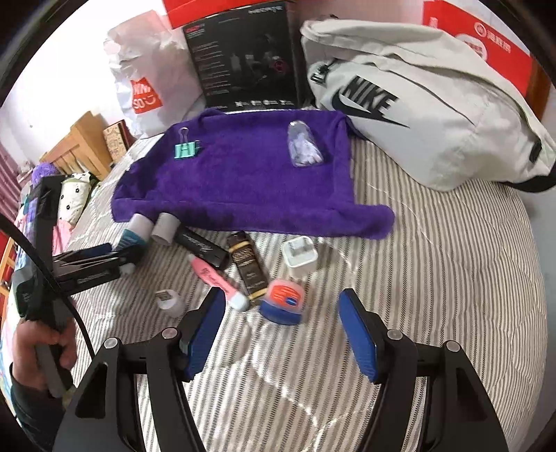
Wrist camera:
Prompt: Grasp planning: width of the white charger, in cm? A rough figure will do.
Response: That'd be about 3 cm.

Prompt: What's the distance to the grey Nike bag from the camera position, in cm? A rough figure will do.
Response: 16 cm.

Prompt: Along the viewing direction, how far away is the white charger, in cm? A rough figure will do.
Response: The camera is 18 cm from the white charger.

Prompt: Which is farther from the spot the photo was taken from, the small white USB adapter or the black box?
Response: That's the black box.

